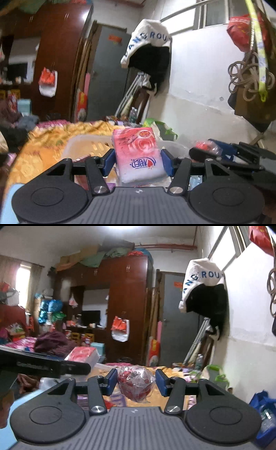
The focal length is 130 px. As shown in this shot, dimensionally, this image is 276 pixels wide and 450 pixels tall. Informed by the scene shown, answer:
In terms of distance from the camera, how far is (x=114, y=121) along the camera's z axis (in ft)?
5.226

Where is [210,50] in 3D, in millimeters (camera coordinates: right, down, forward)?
(547, -545, 743)

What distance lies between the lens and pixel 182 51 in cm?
103.8

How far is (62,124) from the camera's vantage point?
106.6cm

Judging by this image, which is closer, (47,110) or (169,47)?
(169,47)

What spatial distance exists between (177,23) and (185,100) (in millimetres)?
929

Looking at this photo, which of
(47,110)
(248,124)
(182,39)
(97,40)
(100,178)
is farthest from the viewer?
(97,40)

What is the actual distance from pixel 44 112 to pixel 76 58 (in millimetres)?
1119

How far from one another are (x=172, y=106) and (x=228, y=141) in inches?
25.18

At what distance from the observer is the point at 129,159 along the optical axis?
12.9 cm

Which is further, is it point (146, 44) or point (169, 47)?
point (169, 47)

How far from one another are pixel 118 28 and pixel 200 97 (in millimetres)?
2428

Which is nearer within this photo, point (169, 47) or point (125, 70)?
point (169, 47)

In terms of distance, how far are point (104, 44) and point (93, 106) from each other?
127.9 centimetres

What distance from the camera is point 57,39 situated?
4.988 ft

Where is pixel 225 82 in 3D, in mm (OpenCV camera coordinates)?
(562, -255, 651)

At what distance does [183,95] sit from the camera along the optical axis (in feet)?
3.407

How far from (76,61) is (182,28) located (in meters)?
1.819

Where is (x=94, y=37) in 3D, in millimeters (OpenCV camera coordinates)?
(-887, -1754, 2116)

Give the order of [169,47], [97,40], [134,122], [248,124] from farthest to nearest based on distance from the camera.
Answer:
[97,40], [134,122], [169,47], [248,124]

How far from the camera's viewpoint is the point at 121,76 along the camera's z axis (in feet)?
8.250

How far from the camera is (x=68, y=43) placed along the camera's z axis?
5.354 ft

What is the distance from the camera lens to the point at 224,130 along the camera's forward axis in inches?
25.78
